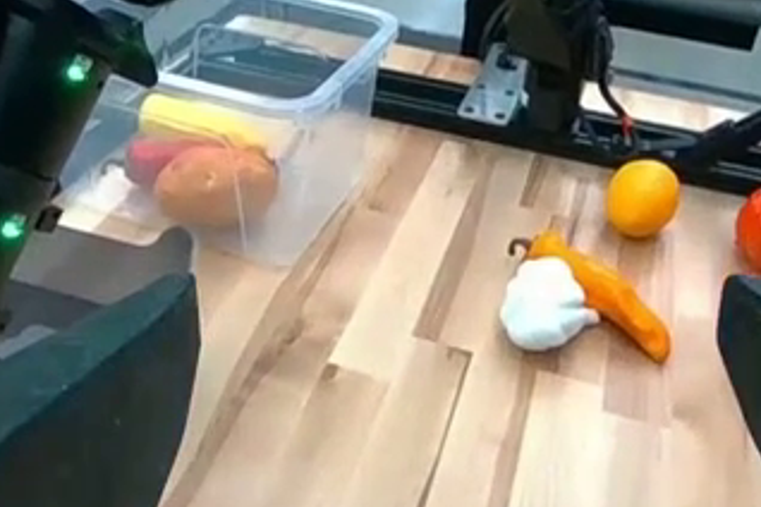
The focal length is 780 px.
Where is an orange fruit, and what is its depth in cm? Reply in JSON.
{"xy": [644, 185], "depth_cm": 62.3}
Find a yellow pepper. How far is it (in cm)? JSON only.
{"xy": [613, 297], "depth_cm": 53.4}
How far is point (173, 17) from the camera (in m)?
0.69
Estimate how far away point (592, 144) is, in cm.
73.0
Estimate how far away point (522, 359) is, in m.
0.52
